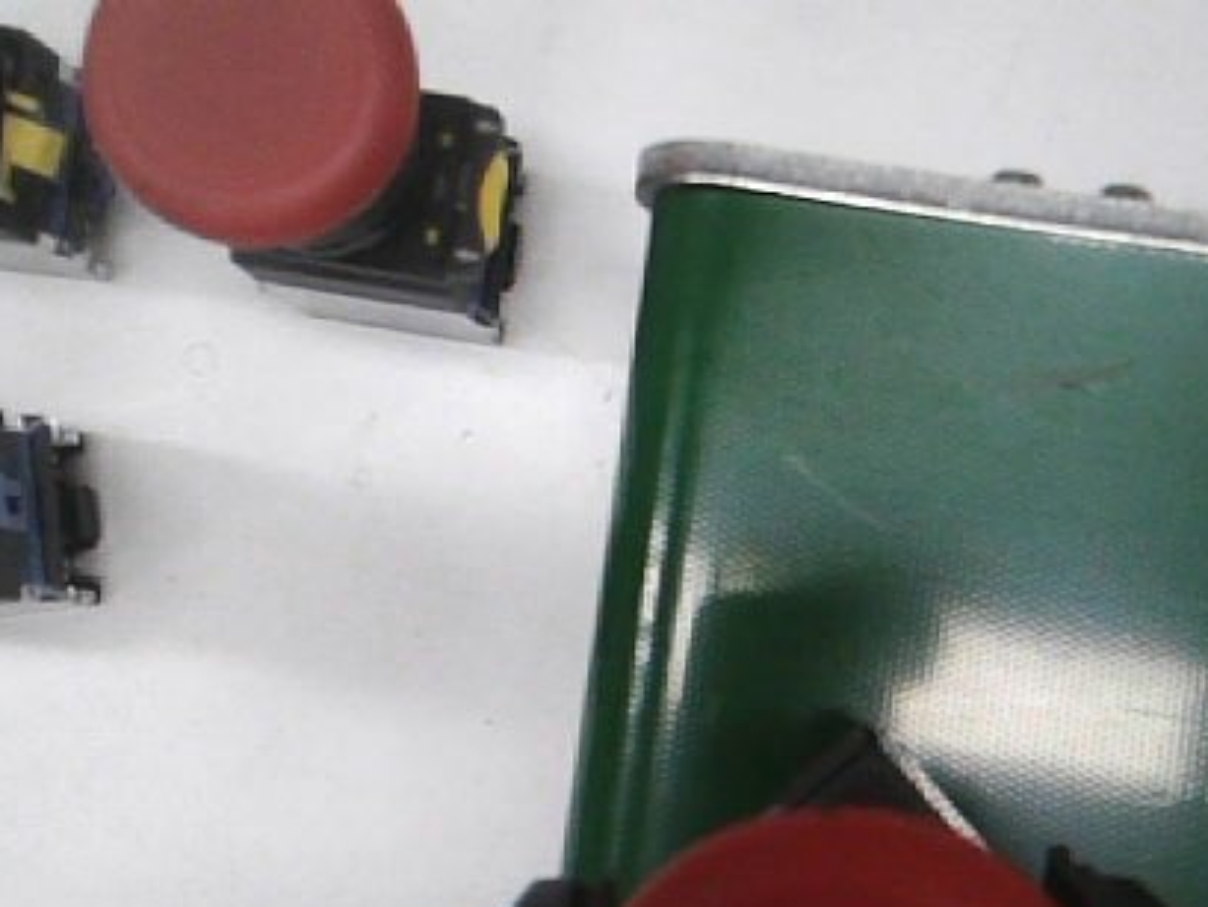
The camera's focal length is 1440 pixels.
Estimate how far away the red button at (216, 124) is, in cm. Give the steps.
Actual size ≈ 3.7 cm
Edges: (90, 124), (414, 124)
Apparent size = 414 - 90 = 324 px
Depth = focal length × actual size / apparent size = 1440 × 3.7 / 324 = 16.4 cm
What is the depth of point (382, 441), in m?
0.243
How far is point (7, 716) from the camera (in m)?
0.243
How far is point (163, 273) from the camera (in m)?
0.243
